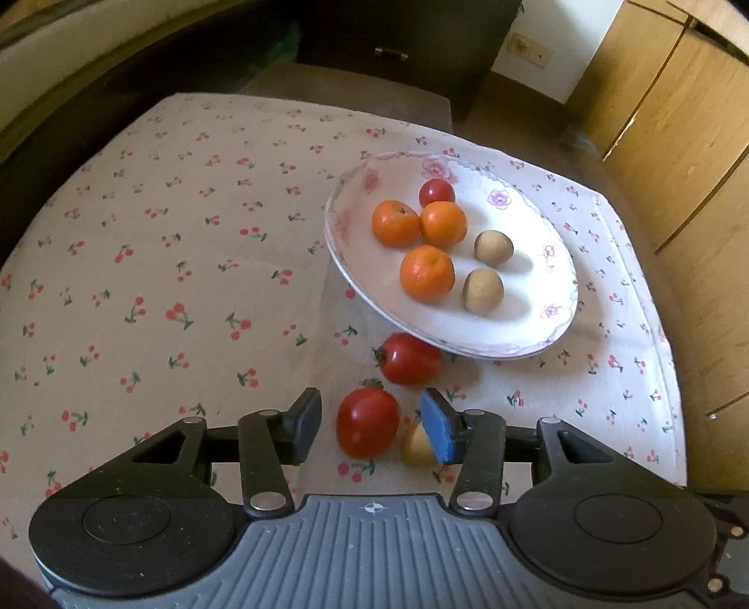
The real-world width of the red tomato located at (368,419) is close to 29 millimeters.
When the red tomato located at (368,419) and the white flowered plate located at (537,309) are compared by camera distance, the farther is the white flowered plate.
